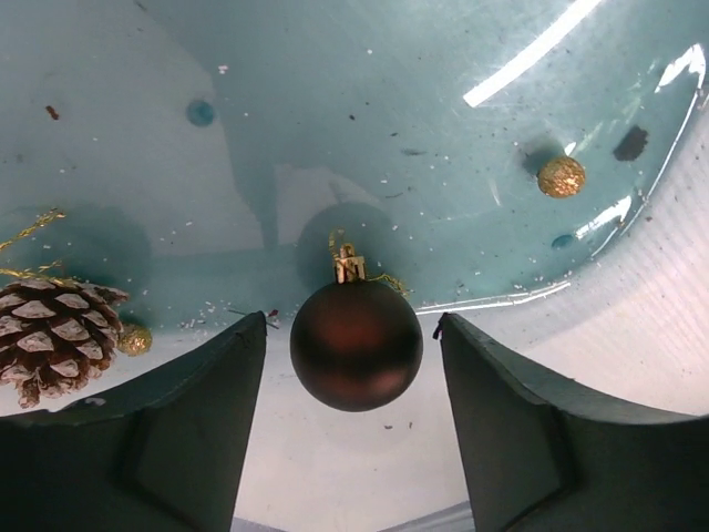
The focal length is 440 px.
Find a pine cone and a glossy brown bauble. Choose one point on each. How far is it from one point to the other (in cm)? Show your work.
Pine cone: at (60, 329), depth ≈ 13.9 cm
Glossy brown bauble: at (356, 335), depth ≈ 13.5 cm
Difference in the image plane ≈ 9.5 cm
Depth difference = 13.9 - 13.5 = 0.4 cm
Total distance = √(difference in the image plane² + depth difference²) = √(9.5² + 0.4²) = 9.5 cm
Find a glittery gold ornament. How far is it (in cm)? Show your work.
Pixel: (562, 176)
Edge pixels: (558, 158), (564, 196)
Apparent span = √((564 - 558)² + (196 - 158)²) = 38 px
Physical span ≈ 1.2 cm
Depth = focal length · physical span / apparent span = 440 · 1.2 / 38 = 13.9 cm
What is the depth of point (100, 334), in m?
0.15
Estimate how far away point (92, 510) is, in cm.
5.9
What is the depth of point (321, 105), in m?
0.12
